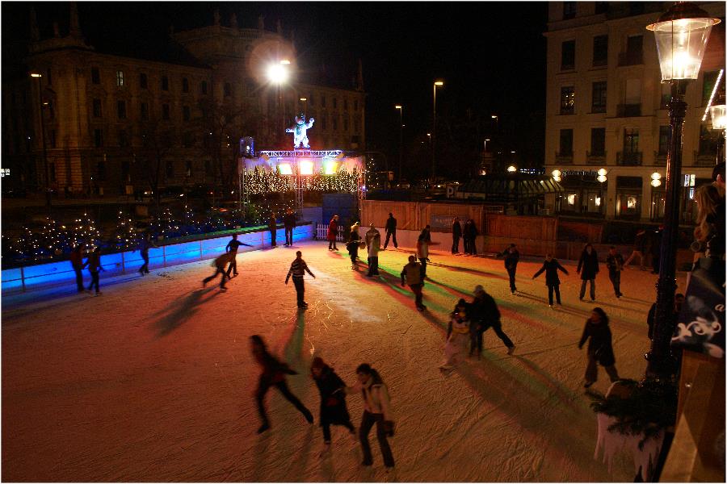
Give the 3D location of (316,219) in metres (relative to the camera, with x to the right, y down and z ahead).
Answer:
(-2.33, -1.14, 29.17)

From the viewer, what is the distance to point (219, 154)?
47.9m

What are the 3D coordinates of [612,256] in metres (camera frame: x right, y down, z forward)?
(6.06, 0.34, 14.39)

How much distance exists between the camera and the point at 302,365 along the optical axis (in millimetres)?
10125

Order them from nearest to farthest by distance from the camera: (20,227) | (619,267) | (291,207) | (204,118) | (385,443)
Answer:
1. (385,443)
2. (619,267)
3. (20,227)
4. (291,207)
5. (204,118)

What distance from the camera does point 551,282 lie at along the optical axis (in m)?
13.6

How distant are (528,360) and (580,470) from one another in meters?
3.73

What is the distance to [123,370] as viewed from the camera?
993 cm

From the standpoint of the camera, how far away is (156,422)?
793cm

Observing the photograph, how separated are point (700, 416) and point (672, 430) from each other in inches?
57.2

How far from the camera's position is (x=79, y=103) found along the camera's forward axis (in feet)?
168

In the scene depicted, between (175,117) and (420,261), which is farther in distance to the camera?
(175,117)

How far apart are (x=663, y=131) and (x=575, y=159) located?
5463 mm

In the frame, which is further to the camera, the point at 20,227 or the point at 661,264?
the point at 20,227

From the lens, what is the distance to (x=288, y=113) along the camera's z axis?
228 ft

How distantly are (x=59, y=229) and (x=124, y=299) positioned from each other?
694 centimetres

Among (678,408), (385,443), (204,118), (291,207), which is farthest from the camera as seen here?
(204,118)

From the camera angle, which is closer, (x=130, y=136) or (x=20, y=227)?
(x=20, y=227)

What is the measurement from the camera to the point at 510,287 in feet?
50.8

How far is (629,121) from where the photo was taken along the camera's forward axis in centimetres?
3634

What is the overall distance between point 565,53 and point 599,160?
7.43 m

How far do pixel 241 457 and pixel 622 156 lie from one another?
3570cm

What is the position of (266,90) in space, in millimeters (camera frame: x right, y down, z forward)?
(-11009, -17129, 66875)
